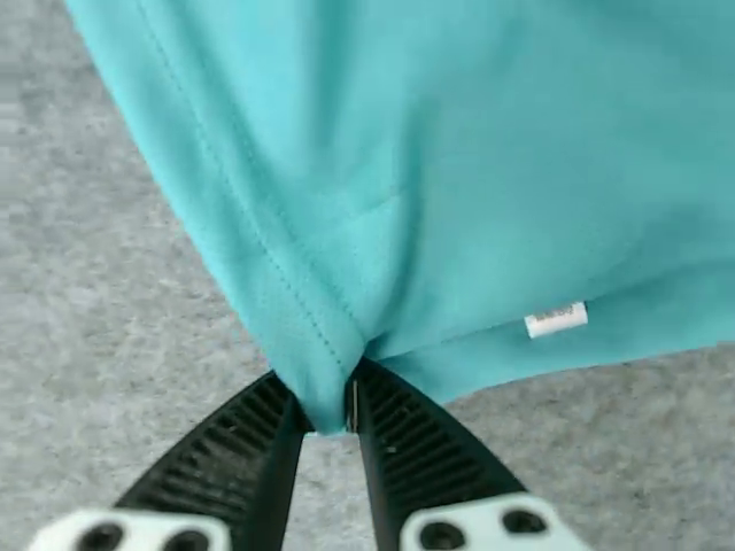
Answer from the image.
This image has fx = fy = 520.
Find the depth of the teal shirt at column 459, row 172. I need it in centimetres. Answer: 11.4
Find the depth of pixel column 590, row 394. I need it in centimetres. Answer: 14.2
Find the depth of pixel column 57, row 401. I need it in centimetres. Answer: 14.5
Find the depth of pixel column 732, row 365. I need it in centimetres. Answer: 13.8
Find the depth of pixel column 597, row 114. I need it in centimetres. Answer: 10.8
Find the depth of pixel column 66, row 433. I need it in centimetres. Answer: 15.0
